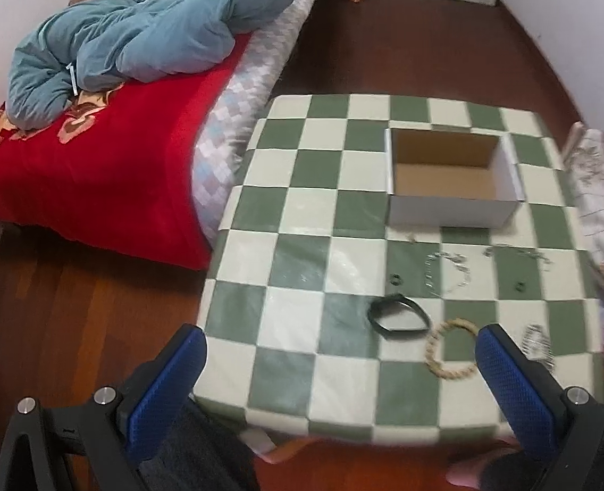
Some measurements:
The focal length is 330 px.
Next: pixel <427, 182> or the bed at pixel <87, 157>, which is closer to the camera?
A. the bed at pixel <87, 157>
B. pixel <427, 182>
B. pixel <427, 182>
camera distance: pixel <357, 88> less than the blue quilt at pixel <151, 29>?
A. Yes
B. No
B. No
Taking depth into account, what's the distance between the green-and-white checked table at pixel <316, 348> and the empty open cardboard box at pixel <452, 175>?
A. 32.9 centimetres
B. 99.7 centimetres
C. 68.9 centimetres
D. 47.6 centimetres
A. 32.9 centimetres
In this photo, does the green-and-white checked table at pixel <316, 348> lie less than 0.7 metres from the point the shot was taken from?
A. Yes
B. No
A. Yes
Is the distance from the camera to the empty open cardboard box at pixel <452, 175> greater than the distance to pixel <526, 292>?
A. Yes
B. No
A. Yes
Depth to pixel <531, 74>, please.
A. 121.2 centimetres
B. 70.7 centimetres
A. 121.2 centimetres
